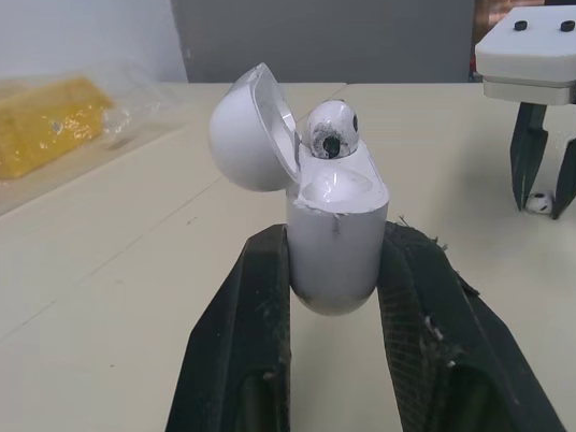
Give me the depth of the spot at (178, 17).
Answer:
0.857 metres.
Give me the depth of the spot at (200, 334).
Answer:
0.066 metres.
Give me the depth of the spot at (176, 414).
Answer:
0.057 metres.
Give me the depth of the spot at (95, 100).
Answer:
0.512 metres.
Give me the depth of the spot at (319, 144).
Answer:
0.082 metres.
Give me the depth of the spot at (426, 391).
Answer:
0.063 metres.
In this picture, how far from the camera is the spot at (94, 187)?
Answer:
The spot at (94, 187) sits about 0.428 metres away.
